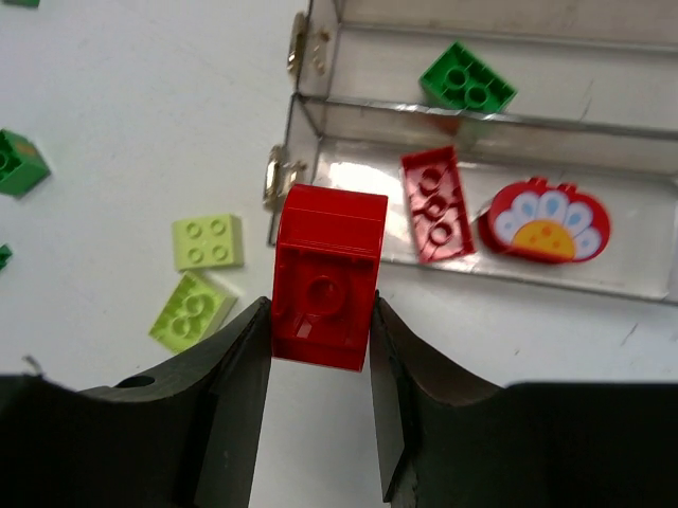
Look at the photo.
Give the depth of the point at (x=234, y=265) relative to the camera. [mm] -> 272
Which of these is closer to the viewer: the point at (x=199, y=147) or the point at (x=599, y=307)? -> point at (x=599, y=307)
What is the Euclidean distance between the point at (x=122, y=105) and the point at (x=199, y=147), in mm? -> 69
